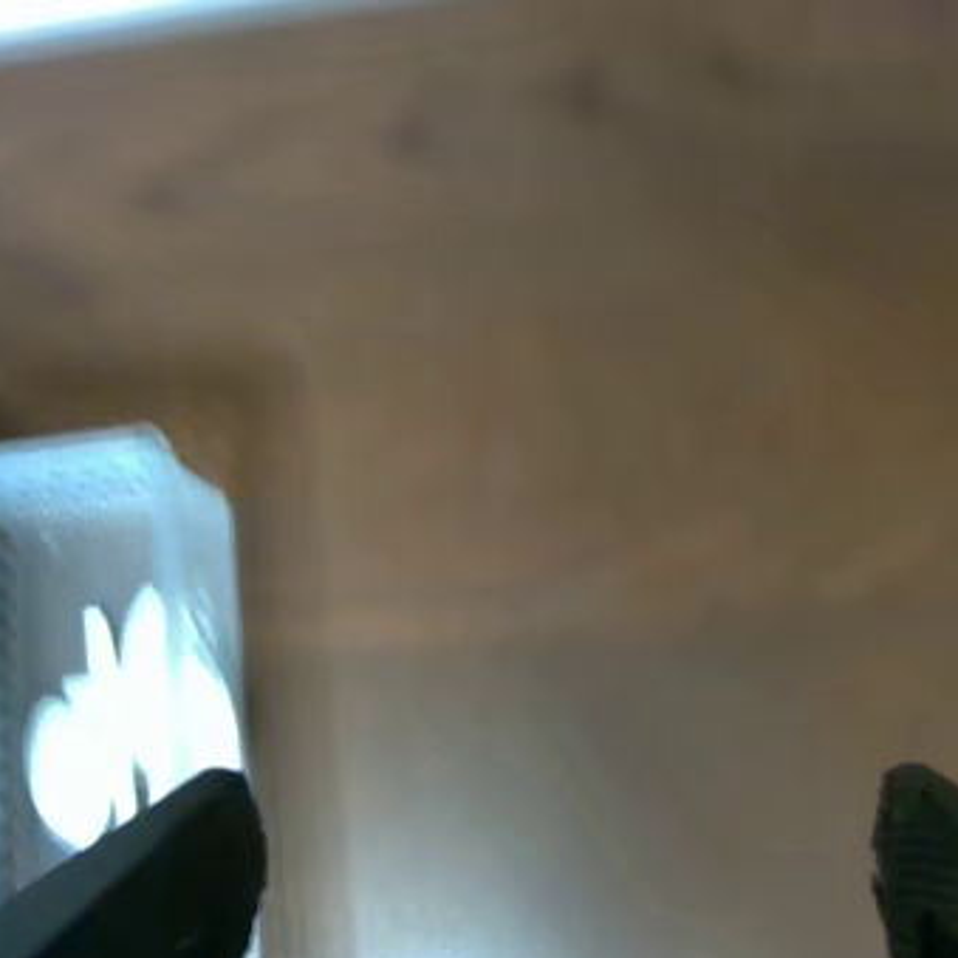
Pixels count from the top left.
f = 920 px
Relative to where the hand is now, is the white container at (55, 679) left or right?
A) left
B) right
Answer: A)
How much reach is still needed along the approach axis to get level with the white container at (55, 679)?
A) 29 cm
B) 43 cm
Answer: A)
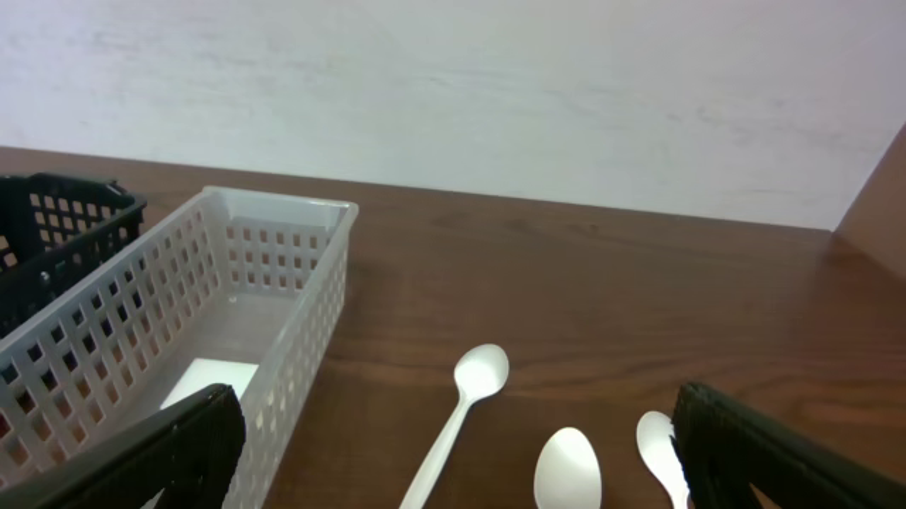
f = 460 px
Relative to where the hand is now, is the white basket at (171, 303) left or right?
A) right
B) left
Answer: B)
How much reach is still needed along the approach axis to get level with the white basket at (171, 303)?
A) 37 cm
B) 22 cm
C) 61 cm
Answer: B)
